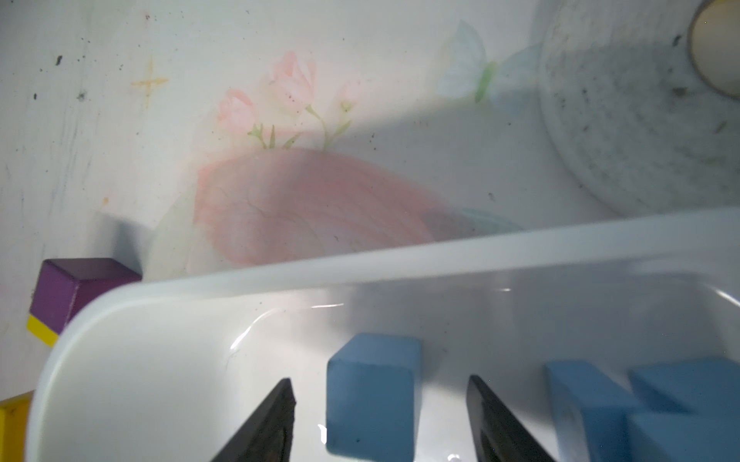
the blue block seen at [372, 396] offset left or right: left 0.1 cm
